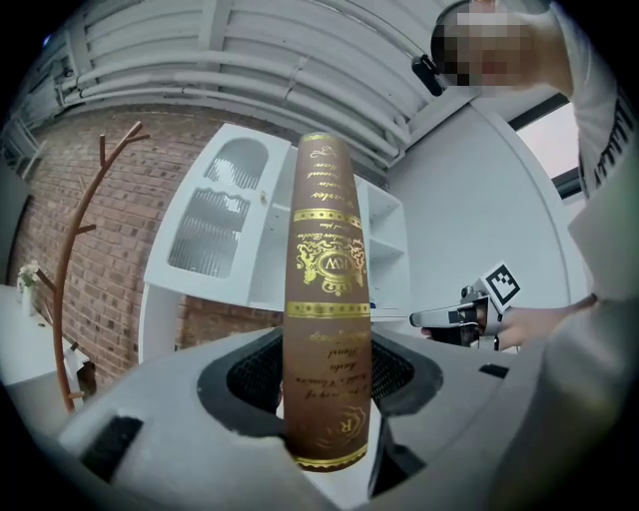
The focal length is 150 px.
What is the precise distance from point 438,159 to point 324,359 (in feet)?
4.99

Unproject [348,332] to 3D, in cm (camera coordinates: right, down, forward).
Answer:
(1.7, 4.6, 8.1)

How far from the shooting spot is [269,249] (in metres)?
0.66

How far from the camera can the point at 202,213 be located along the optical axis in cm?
36.5

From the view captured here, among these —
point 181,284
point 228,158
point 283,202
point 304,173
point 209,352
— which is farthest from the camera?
point 283,202

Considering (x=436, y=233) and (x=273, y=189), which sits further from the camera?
(x=436, y=233)

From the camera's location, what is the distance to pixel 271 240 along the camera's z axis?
0.68m

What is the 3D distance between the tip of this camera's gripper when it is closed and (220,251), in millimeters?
383

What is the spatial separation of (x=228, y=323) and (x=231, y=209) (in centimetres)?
50.3

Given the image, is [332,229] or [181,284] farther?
[181,284]

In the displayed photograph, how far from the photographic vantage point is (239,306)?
619 millimetres

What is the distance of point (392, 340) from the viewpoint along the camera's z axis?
0.263 ft

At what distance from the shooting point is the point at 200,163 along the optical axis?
377mm

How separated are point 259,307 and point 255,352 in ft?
1.16

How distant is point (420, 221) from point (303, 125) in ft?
3.98

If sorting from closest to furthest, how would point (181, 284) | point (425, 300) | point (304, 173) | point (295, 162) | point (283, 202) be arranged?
point (304, 173) → point (181, 284) → point (295, 162) → point (283, 202) → point (425, 300)

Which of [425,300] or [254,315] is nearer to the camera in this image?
[254,315]

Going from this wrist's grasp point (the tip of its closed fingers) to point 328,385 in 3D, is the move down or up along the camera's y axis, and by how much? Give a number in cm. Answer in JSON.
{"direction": "down", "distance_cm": 2.1}

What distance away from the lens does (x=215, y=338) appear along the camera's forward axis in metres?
0.54

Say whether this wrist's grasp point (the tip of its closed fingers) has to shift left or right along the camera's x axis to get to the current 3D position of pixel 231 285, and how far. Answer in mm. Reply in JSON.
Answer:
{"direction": "left", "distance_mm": 235}

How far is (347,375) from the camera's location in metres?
0.07

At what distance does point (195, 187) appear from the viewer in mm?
360

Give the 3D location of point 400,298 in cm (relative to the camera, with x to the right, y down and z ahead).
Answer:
(40.1, 21.8, 67.4)

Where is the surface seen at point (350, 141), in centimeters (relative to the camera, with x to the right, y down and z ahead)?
(26.1, -93.3, 105.5)

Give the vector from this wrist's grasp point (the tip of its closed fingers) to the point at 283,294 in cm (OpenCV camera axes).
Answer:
(-16.8, 12.6, 53.7)

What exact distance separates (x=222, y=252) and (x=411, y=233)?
1.22 meters

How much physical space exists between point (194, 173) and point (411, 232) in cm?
133.1
